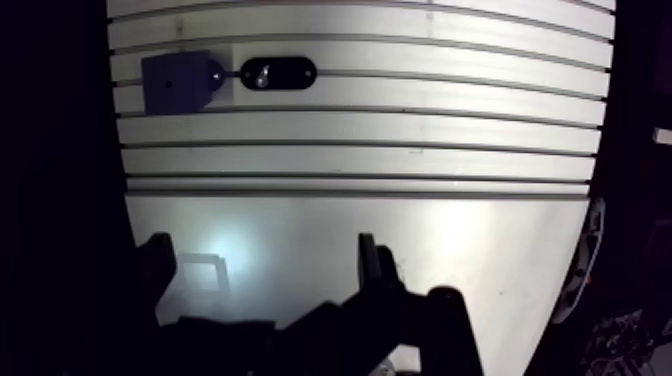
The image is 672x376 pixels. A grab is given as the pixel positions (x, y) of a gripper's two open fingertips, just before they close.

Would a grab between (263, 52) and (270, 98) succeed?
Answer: Yes

